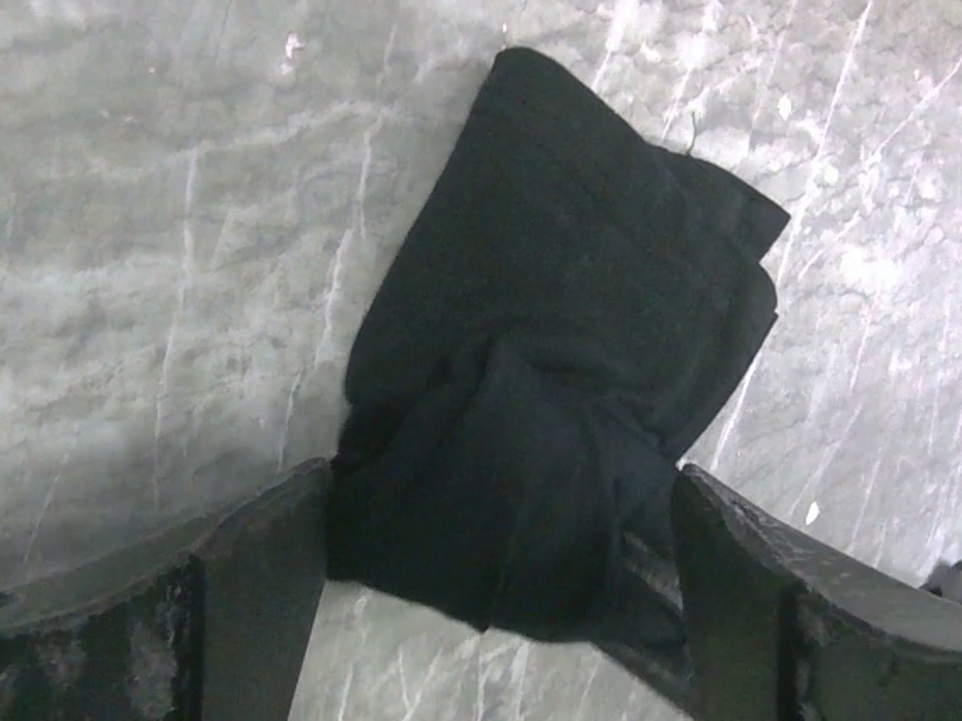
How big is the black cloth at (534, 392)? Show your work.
Physical span ≈ 12.2 cm
Endpoints: (435, 606), (650, 146)
Span in the image = sqrt((650 - 435)^2 + (606 - 146)^2) = 508 px
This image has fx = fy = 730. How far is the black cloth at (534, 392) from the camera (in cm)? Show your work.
Distance = focal length * physical span / span in the image = 730 * 12.2 / 508 = 17.5 cm
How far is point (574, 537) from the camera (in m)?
0.167
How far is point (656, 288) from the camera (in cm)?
19.2
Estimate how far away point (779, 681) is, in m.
0.084
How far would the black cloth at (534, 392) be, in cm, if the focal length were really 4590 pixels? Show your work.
Distance = focal length * physical span / span in the image = 4590 * 12.2 / 508 = 110.2 cm
